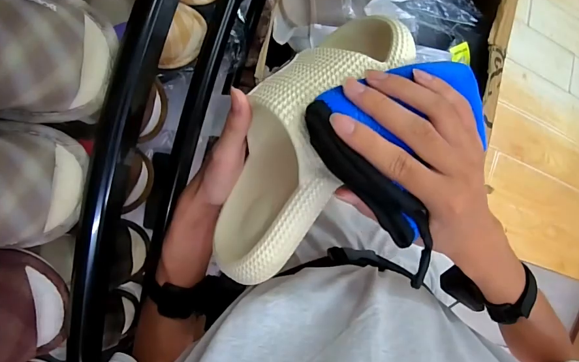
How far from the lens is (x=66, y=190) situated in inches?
11.61

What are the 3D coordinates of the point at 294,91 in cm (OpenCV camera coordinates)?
(0.3, -6.1, 26.9)

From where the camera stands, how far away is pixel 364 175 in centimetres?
24.6

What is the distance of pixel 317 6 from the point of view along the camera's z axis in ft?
2.334

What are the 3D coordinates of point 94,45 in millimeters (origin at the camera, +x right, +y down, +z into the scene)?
(-157, -114, 287)

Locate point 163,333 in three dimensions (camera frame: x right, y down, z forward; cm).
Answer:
(-12.9, 15.4, 37.5)

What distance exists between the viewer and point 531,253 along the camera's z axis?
5.031ft

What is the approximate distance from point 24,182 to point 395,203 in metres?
0.251

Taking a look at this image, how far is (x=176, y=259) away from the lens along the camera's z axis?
368 millimetres

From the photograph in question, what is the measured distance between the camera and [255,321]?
300 millimetres

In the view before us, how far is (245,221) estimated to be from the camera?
13.22 inches

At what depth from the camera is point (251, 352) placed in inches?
10.93

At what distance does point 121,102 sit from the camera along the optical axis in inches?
11.65

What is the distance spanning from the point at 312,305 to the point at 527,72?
1.675 metres
